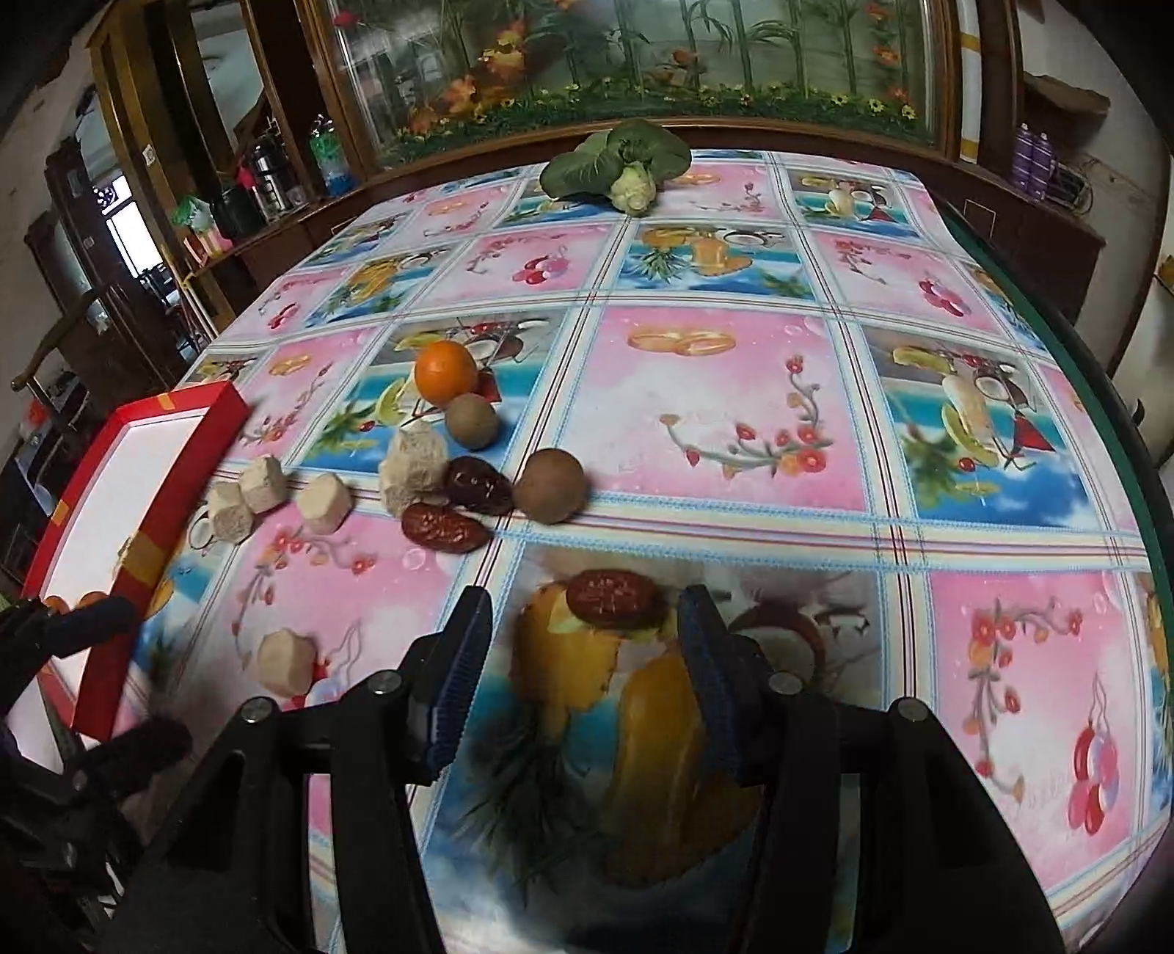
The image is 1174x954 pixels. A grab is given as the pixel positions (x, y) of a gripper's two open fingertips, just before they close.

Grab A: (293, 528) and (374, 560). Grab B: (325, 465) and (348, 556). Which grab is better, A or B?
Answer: B

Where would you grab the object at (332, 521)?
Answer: [[295, 546], [365, 473]]

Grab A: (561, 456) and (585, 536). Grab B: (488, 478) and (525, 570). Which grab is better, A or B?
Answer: A

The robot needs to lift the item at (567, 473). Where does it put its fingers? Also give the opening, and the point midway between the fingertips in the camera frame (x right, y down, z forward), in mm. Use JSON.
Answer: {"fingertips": [[520, 447], [611, 553]], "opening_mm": 61, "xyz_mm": [-7, 4, 161]}

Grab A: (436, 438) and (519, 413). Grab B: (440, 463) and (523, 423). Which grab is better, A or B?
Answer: A

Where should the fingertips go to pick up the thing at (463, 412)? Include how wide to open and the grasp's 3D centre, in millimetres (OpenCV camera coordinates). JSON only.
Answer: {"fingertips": [[412, 442], [550, 423]], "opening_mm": 65, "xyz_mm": [-45, -22, 189]}

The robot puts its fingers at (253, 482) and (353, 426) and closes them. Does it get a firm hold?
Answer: No

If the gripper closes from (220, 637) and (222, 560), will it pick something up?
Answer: No

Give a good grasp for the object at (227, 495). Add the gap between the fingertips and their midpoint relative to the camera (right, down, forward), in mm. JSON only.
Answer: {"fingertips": [[203, 541], [320, 470]], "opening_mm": 88, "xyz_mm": [-166, 12, 187]}

